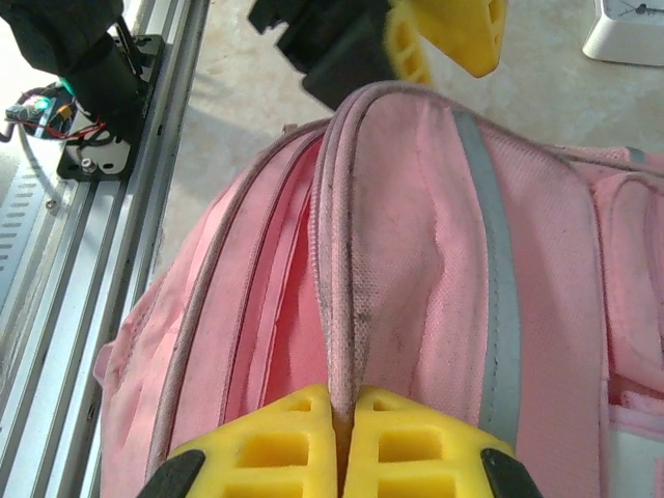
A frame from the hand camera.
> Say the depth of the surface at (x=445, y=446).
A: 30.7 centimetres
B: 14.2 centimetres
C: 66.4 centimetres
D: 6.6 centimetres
D: 6.6 centimetres
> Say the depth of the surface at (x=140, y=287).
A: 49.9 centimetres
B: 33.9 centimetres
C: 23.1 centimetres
B: 33.9 centimetres
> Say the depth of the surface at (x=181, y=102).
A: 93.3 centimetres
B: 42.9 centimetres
B: 42.9 centimetres
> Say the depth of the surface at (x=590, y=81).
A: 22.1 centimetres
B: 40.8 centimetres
B: 40.8 centimetres
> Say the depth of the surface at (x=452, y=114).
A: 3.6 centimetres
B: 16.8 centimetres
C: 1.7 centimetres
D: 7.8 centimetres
B: 16.8 centimetres
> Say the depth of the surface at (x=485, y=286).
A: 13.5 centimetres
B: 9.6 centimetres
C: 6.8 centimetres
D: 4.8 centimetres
A: 13.5 centimetres
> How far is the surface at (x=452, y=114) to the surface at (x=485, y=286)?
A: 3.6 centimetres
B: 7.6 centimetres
B: 7.6 centimetres
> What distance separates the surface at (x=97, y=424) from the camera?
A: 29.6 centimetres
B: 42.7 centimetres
A: 29.6 centimetres
